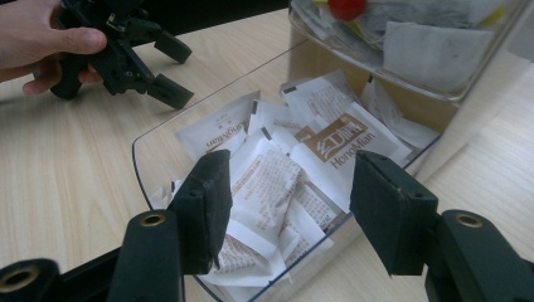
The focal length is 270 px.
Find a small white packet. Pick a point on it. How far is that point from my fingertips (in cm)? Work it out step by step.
Where the fingertips would meet: pixel (288, 166), depth ~ 11.2 cm
Small white packet: pixel (204, 135), depth ~ 19.7 cm
Ahead = object depth - fingertip depth = 19.7 - 11.2 = 8.5 cm
Right of the fingertips ~ -5.3 cm
Down from the fingertips ~ -1.8 cm
Straight-line distance = sqrt(ahead**2 + right**2 + down**2) = sqrt(8.5**2 + (-5.3)**2 + (-1.8)**2) = 10.2 cm
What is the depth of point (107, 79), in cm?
23.8
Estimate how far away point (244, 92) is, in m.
0.203
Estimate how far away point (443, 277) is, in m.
0.065
